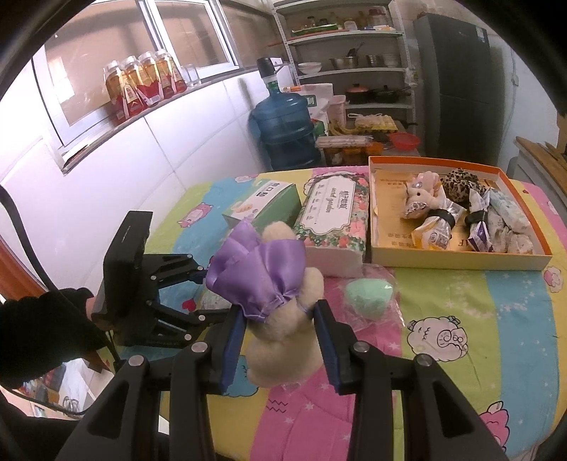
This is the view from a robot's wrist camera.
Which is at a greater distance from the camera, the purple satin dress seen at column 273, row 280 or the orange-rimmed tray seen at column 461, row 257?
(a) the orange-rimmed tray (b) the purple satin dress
(a)
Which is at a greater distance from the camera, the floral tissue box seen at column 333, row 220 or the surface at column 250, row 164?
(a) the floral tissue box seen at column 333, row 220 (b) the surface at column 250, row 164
(b)
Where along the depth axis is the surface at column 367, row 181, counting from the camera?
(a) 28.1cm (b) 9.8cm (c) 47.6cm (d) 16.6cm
(a)
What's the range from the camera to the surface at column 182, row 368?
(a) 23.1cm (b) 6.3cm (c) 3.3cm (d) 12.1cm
(b)
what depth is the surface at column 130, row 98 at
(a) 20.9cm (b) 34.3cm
(b)
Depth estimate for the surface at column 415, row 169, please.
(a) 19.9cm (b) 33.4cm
(b)
